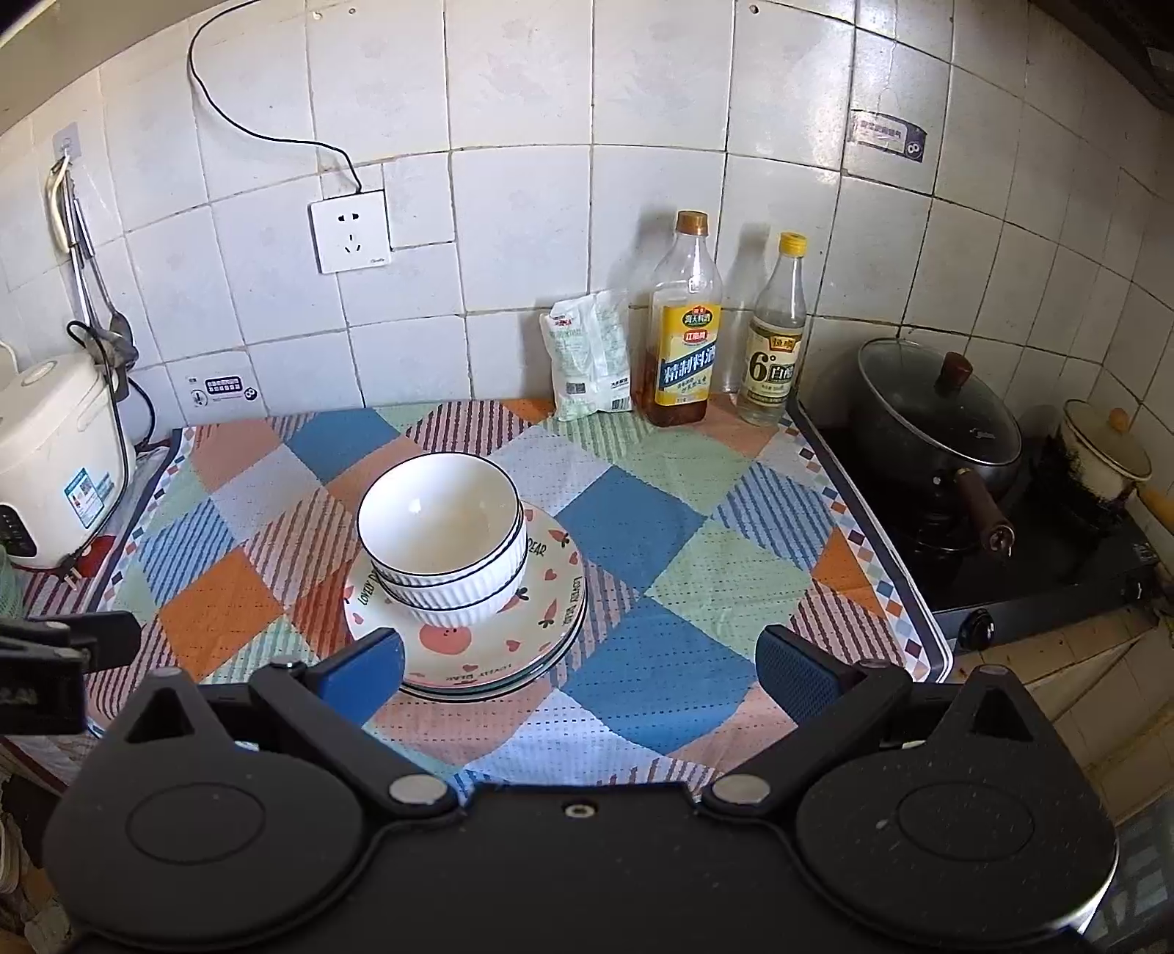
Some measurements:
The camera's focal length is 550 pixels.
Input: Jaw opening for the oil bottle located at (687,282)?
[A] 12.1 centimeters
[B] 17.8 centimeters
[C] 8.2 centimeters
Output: C
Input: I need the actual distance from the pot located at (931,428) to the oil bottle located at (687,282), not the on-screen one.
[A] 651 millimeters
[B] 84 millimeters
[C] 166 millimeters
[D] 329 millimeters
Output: D
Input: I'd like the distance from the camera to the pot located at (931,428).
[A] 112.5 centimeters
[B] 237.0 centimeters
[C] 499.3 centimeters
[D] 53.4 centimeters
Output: D
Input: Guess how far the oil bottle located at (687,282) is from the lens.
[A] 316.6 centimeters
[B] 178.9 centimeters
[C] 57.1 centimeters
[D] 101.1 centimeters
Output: C
